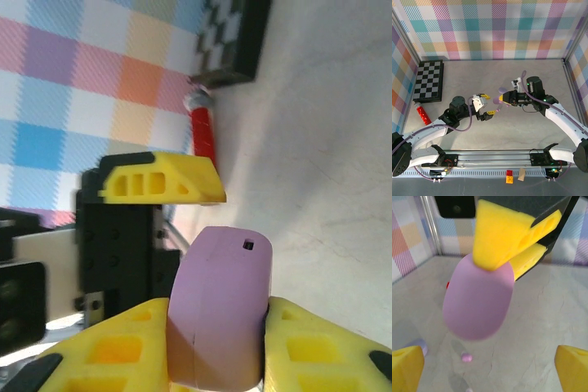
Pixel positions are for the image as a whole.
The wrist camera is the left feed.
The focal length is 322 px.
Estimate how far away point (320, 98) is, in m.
0.385
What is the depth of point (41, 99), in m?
0.619
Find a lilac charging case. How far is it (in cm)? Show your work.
Pixel: (225, 294)
Endpoints: (168, 302), (264, 313)
Span in pixels = √((264 - 168)² + (313 - 302)²) = 97 px
True span ≈ 2.4 cm
Distance from the camera = focal length · true span / span in pixels = 322 · 2.4 / 97 = 8.0 cm
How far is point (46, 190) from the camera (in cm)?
67.3
